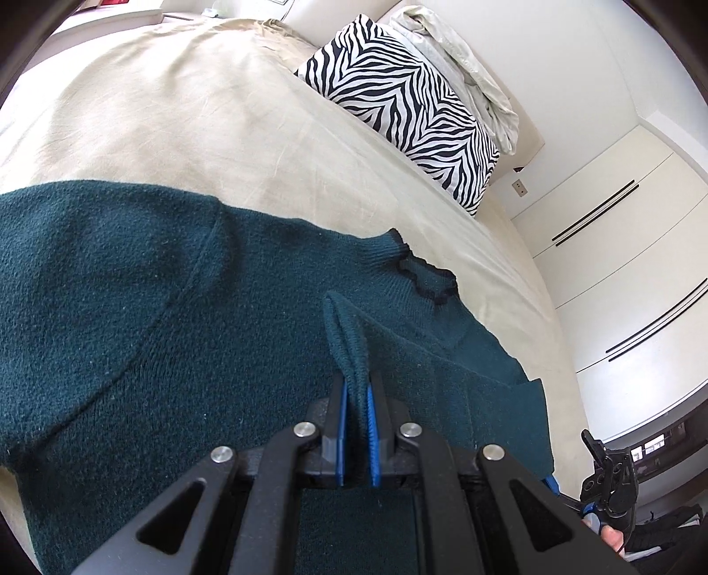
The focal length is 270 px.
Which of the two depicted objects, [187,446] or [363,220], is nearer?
[187,446]

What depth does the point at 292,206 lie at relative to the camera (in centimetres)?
20.4

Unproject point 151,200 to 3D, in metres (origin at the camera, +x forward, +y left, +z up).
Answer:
(0.114, 0.116, 0.060)

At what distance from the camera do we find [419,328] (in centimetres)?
22.9

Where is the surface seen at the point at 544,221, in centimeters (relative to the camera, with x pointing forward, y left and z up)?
(187.6, -168.4, 73.7)

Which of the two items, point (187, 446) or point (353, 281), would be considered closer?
point (187, 446)

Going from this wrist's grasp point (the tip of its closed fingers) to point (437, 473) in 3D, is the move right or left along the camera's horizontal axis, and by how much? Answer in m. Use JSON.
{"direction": "right", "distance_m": 0.022}

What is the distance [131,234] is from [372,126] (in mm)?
596

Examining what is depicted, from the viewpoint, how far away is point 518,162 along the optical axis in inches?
62.92

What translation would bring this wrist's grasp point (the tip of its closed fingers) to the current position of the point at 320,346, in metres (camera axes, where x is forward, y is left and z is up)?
(0.026, 0.019, 0.010)

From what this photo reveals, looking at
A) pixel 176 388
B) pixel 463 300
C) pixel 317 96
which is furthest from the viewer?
pixel 317 96

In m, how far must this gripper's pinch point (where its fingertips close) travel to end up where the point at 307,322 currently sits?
0.046

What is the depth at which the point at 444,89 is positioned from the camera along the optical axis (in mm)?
528

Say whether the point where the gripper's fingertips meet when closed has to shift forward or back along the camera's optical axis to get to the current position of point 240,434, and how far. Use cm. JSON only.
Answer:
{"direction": "back", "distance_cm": 2.7}

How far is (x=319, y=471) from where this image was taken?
0.065 meters

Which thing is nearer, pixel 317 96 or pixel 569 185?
pixel 317 96

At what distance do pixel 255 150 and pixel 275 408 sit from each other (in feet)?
0.725

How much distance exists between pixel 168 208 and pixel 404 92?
63.6 cm

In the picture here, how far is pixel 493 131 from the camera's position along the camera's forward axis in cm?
70.0

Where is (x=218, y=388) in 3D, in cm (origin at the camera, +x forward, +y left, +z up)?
(10.7, 6.1, -3.8)

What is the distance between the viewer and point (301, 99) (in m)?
0.353

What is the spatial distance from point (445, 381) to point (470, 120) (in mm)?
750

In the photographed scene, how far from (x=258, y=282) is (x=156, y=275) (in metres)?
0.059

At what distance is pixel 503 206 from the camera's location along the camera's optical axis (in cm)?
210.0

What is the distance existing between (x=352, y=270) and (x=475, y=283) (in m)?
0.271

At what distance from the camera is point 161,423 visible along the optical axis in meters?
0.082

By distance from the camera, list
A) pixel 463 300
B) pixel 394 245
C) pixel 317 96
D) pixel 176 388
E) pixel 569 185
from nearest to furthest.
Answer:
pixel 176 388
pixel 394 245
pixel 463 300
pixel 317 96
pixel 569 185
